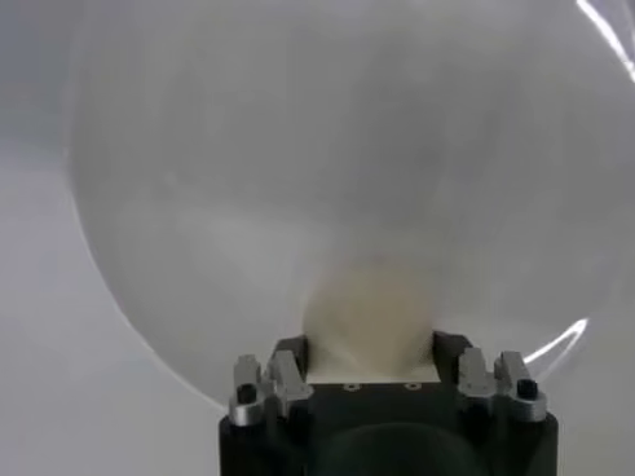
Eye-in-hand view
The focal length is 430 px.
(1) Say the depth of the plate at [349, 142]. In centimetres, please.
Solution: 23.7 centimetres
(2) Depth estimate for the surface at [236, 256], please. In centimetres, please.
Solution: 24.1 centimetres
(3) Would you say the surface at [159, 161] sits under 50 centimetres away from the camera?
Solution: yes
(4) Of the surface at [532, 280] and the surface at [122, 35], which sits deeper in the scene?
Solution: the surface at [532, 280]
(5) How distant is the surface at [585, 215] from the plate at [349, 142]? In centimetres, please.
Solution: 15.1 centimetres
(6) Give the depth of the surface at [276, 258] relative to the camera. In centimetres, please.
Solution: 24.3 centimetres
